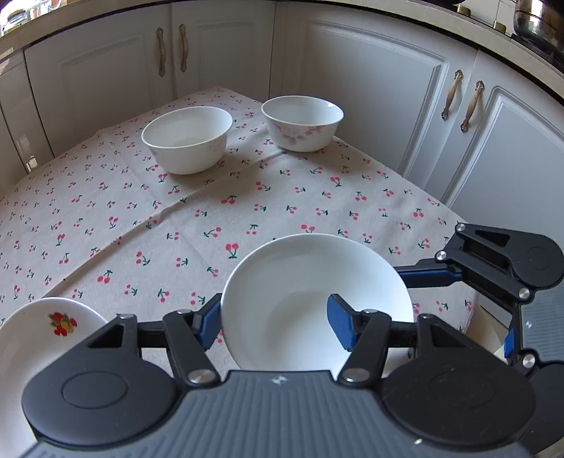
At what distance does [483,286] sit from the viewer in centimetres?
11.9

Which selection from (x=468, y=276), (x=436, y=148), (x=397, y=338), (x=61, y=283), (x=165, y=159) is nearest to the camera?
(x=397, y=338)

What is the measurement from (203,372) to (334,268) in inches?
4.67

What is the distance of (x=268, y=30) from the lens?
0.677 m

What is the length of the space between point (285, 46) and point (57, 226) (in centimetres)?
83.5

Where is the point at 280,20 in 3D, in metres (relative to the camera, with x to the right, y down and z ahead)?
(0.002, -0.714, 0.650)

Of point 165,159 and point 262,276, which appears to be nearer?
point 262,276

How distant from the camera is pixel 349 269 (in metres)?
0.163

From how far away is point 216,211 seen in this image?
0.261 m

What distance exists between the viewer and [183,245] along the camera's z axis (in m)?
0.231

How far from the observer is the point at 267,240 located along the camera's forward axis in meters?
0.242

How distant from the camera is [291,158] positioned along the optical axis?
1.076 ft

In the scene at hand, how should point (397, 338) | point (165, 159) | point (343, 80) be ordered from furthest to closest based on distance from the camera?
point (343, 80) → point (165, 159) → point (397, 338)

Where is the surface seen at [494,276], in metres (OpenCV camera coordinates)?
(0.122, 0.023, 0.111)

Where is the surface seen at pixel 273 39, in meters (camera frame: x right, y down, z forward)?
(-0.023, -0.677, 0.718)

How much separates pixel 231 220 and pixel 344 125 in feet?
2.133

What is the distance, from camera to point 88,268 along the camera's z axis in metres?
0.205

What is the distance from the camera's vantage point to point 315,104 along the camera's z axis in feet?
1.146

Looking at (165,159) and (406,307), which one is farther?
(165,159)

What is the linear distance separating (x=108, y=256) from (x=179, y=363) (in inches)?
8.07

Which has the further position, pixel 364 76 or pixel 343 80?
pixel 343 80

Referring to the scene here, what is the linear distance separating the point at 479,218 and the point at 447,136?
0.788 ft

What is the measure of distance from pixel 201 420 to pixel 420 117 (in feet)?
2.418
